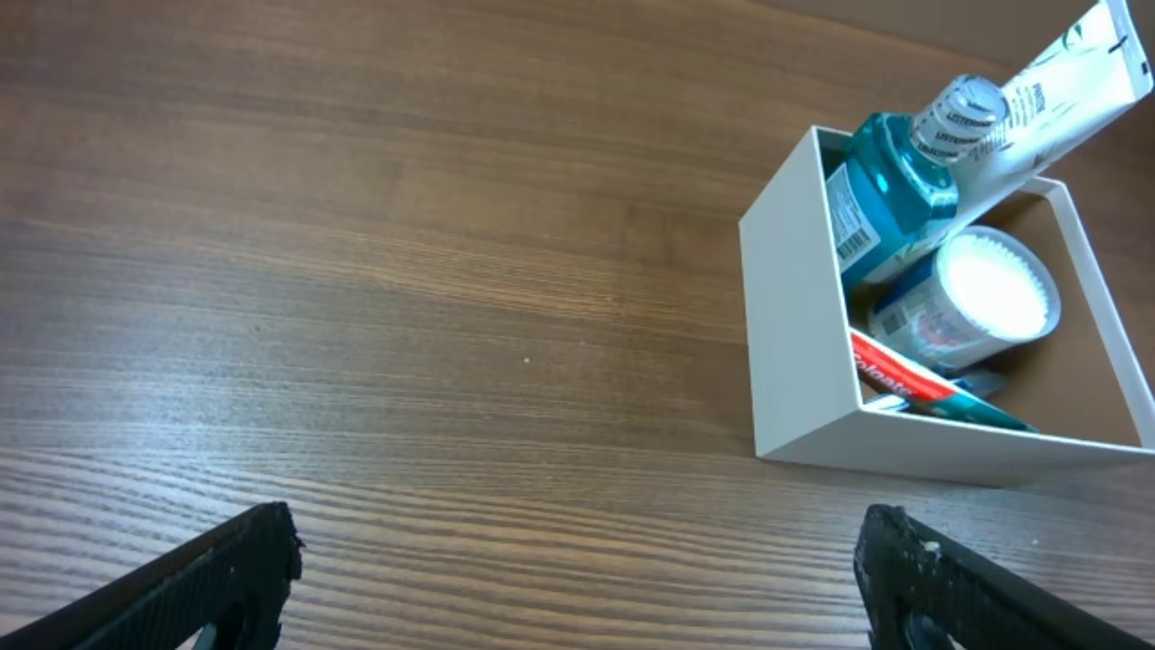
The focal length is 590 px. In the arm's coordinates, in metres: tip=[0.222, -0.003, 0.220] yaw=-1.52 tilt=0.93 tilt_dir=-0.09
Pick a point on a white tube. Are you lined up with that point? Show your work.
White tube: pixel (1080, 83)
Spot straight below the gripper: (486, 590)
Error right in the image ≈ 0.248 m
Error up in the image ≈ 0.214 m
Image right, in the arm's axes = (cos(yaw), sin(yaw)) = (cos(-1.52), sin(-1.52)) = (0.051, -0.999)
Image up, in the arm's axes = (-sin(yaw), cos(yaw)) = (0.999, 0.051)
Move = error right × image right + error up × image up = 0.248 × (0.051, -0.999) + 0.214 × (0.999, 0.051) = (0.226, -0.237) m
New position = tip + move = (0.222, -0.003) + (0.226, -0.237) = (0.448, -0.240) m
Distance to move = √(0.226² + (-0.237)²) = 0.327 m
Lined up (within 0.02 m)? 0.327 ≥ 0.02, so no
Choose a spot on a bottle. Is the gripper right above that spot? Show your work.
Bottle: pixel (892, 190)
Spot straight below the gripper: (486, 590)
Error right in the image ≈ 0.198 m
Error up in the image ≈ 0.199 m
Image right, in the arm's axes = (cos(yaw), sin(yaw)) = (cos(-1.52), sin(-1.52)) = (0.051, -0.999)
Image up, in the arm's axes = (-sin(yaw), cos(yaw)) = (0.999, 0.051)
Move = error right × image right + error up × image up = 0.198 × (0.051, -0.999) + 0.199 × (0.999, 0.051) = (0.209, -0.188) m
New position = tip + move = (0.222, -0.003) + (0.209, -0.188) = (0.431, -0.191) m
Distance to move = √(0.209² + (-0.188)²) = 0.281 m
Lined up (within 0.02 m)? 0.281 ≥ 0.02, so no
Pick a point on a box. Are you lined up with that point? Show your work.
Box: pixel (1076, 390)
Spot straight below the gripper: (486, 590)
Error right in the image ≈ 0.340 m
Error up in the image ≈ 0.112 m
Image right, in the arm's axes = (cos(yaw), sin(yaw)) = (cos(-1.52), sin(-1.52)) = (0.051, -0.999)
Image up, in the arm's axes = (-sin(yaw), cos(yaw)) = (0.999, 0.051)
Move = error right × image right + error up × image up = 0.340 × (0.051, -0.999) + 0.112 × (0.999, 0.051) = (0.129, -0.334) m
New position = tip + move = (0.222, -0.003) + (0.129, -0.334) = (0.351, -0.337) m
Distance to move = √(0.129² + (-0.334)²) = 0.358 m
Lined up (within 0.02 m)? 0.358 ≥ 0.02, so no
